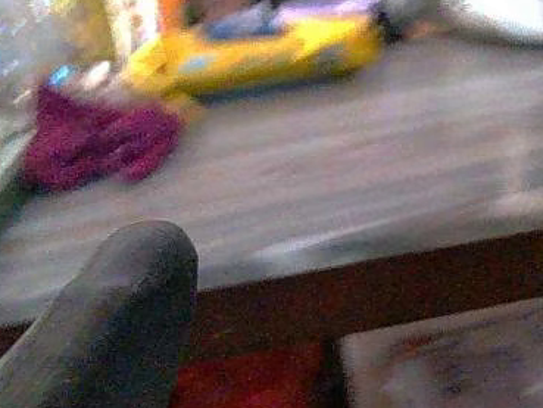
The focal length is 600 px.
distance camera to the spot at pixel 406,161 = 15.4 inches
the spot at pixel 199,67 rearward offset from the spot at pixel 225,221 = 9.0 inches
camera depth of the spot at pixel 296,276 = 12.1 inches
greater camera distance (the spot at pixel 240,47, the spot at pixel 505,392) = The spot at pixel 505,392
depth reading for the spot at pixel 227,223 = 13.3 inches
